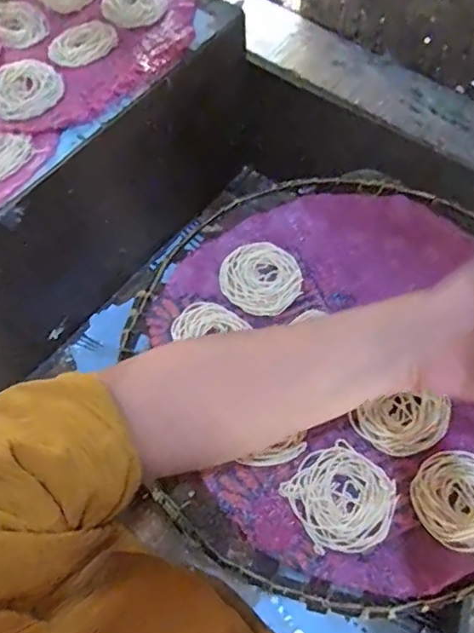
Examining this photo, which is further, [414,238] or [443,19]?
[443,19]

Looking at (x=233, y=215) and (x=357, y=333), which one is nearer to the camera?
(x=357, y=333)

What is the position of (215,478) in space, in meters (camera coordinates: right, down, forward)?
(-0.016, 0.126, 0.412)

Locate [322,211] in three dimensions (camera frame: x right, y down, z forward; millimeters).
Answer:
(84, -101, 540)

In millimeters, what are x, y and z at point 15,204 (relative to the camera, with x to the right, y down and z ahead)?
(-207, -103, 517)

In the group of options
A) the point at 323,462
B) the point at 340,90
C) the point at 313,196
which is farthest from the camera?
the point at 340,90

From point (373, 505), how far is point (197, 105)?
479mm

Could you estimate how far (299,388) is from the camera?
1.043 feet

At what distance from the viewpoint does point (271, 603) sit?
55.1 centimetres

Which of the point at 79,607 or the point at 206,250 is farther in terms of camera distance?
the point at 206,250

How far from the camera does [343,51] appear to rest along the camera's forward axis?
2.659 feet

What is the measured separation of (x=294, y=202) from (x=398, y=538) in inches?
12.60

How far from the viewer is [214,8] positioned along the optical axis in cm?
64.9

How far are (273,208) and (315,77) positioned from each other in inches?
13.44

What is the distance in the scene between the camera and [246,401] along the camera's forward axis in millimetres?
320

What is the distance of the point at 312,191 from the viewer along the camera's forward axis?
549 millimetres

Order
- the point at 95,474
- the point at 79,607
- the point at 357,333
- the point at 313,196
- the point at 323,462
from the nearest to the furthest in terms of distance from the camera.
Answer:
the point at 79,607
the point at 95,474
the point at 357,333
the point at 323,462
the point at 313,196

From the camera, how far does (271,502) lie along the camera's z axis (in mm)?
403

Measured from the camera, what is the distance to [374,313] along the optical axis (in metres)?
0.315

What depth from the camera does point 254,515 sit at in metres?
0.398

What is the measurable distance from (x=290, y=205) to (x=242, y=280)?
0.323ft

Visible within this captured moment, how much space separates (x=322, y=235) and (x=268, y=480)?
0.798ft

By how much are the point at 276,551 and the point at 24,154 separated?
432mm
